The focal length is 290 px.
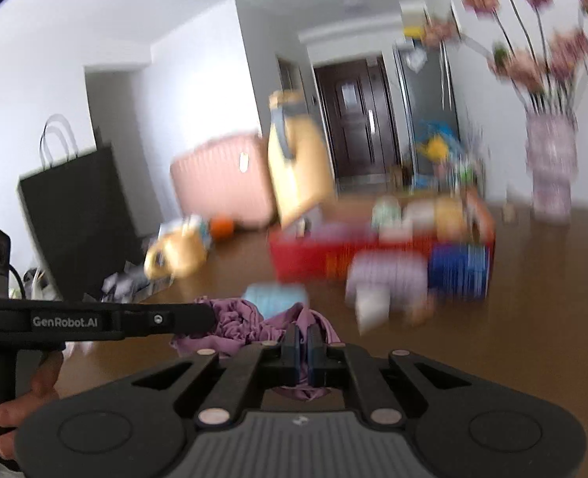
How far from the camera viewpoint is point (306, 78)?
4163mm

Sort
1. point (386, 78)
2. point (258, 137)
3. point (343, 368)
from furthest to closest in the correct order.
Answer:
point (386, 78), point (258, 137), point (343, 368)

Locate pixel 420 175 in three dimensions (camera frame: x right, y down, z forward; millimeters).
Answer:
(1374, -714, 2952)

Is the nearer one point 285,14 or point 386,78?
point 285,14

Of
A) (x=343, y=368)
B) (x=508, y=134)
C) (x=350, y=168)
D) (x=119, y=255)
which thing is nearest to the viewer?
(x=343, y=368)

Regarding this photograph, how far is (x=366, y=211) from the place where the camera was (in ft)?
1.92

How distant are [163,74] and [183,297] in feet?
11.81

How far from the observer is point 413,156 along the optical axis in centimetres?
288.2

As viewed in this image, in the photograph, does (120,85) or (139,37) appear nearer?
(139,37)

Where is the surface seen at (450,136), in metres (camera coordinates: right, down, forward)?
(1.372, -0.940, 2.224)

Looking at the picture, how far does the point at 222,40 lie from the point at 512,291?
333.7 cm

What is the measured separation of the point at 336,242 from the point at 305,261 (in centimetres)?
6.0

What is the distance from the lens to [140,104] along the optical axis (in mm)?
3247

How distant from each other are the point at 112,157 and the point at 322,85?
184.00 inches

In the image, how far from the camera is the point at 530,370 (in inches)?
7.20

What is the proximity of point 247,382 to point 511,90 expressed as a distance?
159.0cm

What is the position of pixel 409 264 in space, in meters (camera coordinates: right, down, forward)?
(0.139, 0.029, 0.333)

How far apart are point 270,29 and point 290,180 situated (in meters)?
3.57

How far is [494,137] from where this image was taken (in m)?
1.41

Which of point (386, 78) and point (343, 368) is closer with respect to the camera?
point (343, 368)

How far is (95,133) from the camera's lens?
3746mm

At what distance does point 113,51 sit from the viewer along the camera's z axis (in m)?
2.39

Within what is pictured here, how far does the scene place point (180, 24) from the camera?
2.60m
